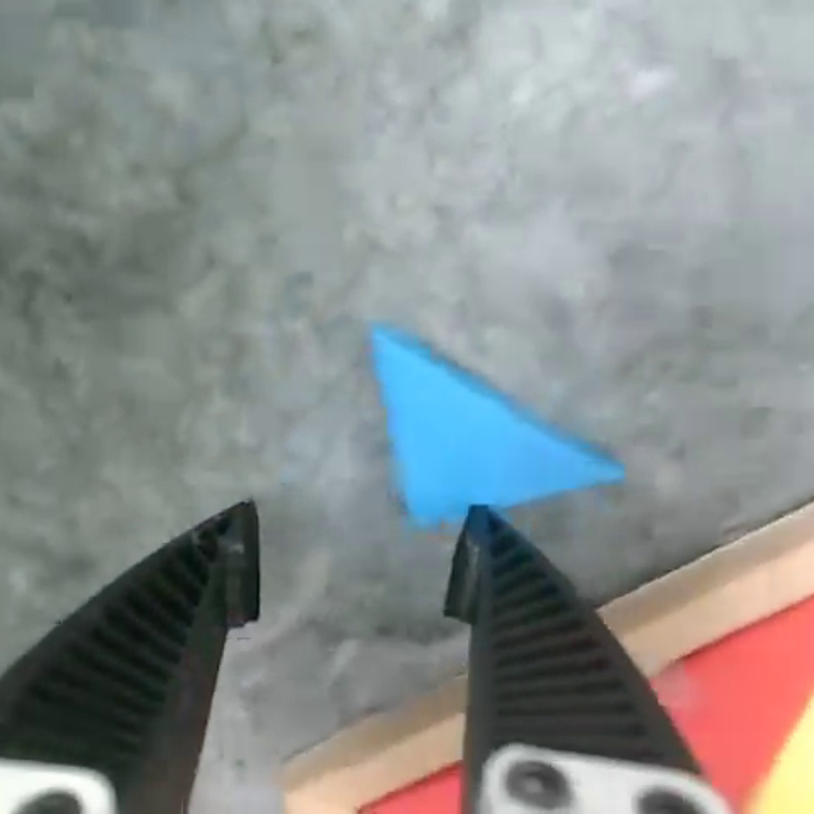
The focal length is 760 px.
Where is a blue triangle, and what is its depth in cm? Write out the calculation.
Location: (468, 448)
Edges: (423, 524), (503, 394)
Size in pixels = √((503 - 423)² + (524 - 394)²) = 153 px
Physical size ≈ 2.6 cm
Distance = focal length · physical size / size in pixels = 760 · 2.6 / 153 = 12.9 cm
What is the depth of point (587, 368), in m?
0.127
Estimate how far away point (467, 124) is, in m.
0.115
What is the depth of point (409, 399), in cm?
12.4
